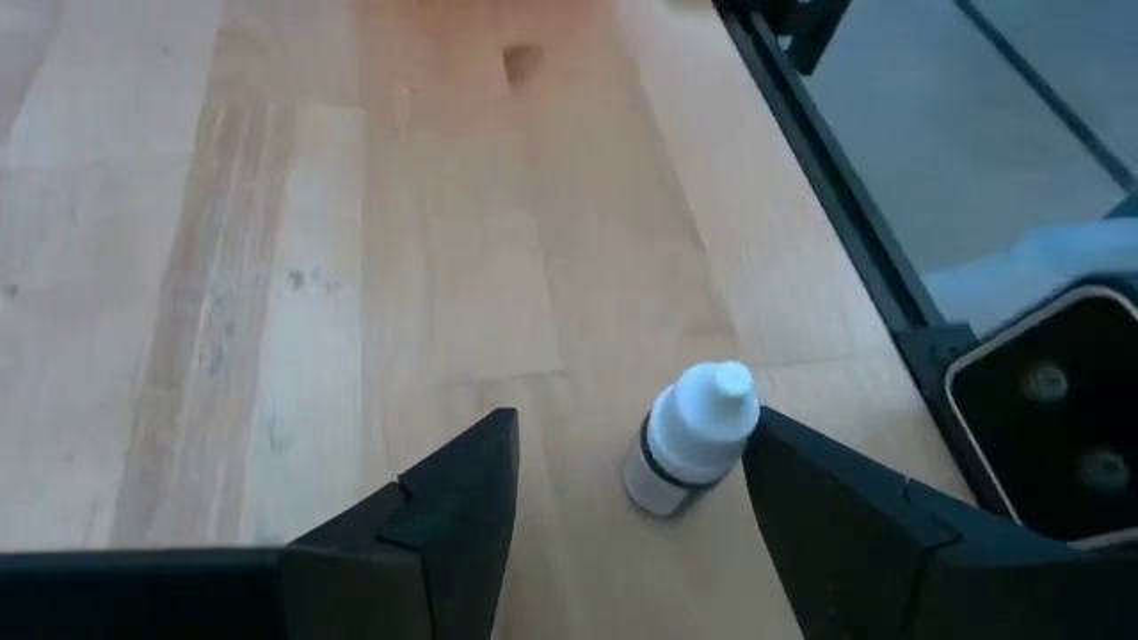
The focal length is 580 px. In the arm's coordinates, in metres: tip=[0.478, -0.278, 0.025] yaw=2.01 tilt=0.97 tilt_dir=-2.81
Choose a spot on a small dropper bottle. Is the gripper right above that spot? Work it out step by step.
Small dropper bottle: at (692, 436)
Where the gripper would land: (606, 465)
Gap right in the picture ≈ 0.008 m
Gap up in the picture ≈ -0.007 m (measured in the arm's xy plane; from this camera angle, the point appears above the landing spot)
Picture right, in the arm's axes = (cos(yaw), sin(yaw)) = (cos(2.01), sin(2.01)) = (-0.425, 0.905)
Picture up, in the arm's axes = (-sin(yaw), cos(yaw)) = (-0.905, -0.425)
Move = gap right · picture right + gap up · picture up = 0.008 · (-0.425, 0.905) + (-0.007) · (-0.905, -0.425) = (0.003, 0.010) m
New position = tip + move = (0.478, -0.278) + (0.003, 0.010) = (0.481, -0.268) m
Distance to move = √(0.003² + 0.010²) = 0.010 m
Lined up (within 0.02 m)? 0.010 < 0.02, so yes
